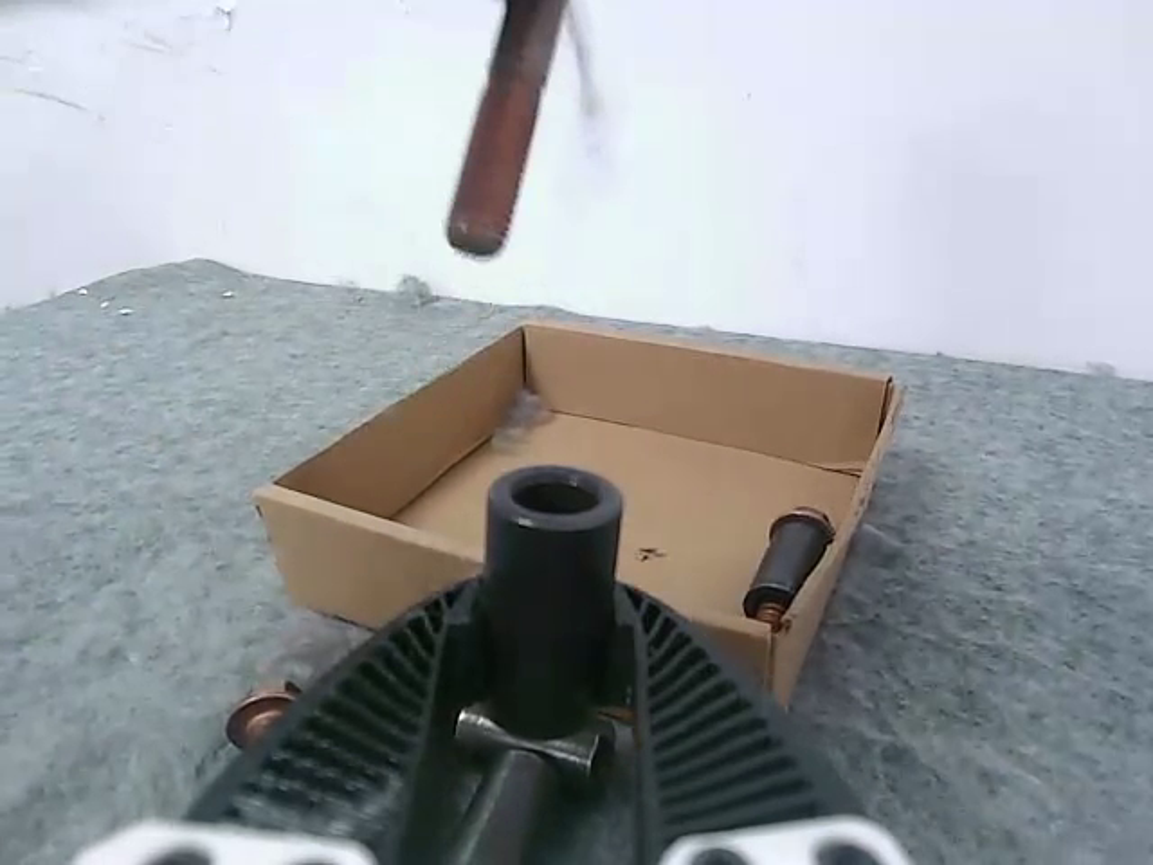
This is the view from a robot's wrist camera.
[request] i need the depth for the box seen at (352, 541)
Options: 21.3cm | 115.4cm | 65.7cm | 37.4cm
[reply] 21.3cm
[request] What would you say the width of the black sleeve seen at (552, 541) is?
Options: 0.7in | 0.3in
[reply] 0.7in
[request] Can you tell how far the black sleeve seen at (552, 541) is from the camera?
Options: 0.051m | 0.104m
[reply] 0.104m
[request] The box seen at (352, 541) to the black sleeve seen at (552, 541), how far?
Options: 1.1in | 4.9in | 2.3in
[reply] 4.9in
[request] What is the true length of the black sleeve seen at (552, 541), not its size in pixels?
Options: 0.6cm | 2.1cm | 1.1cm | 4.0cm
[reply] 4.0cm
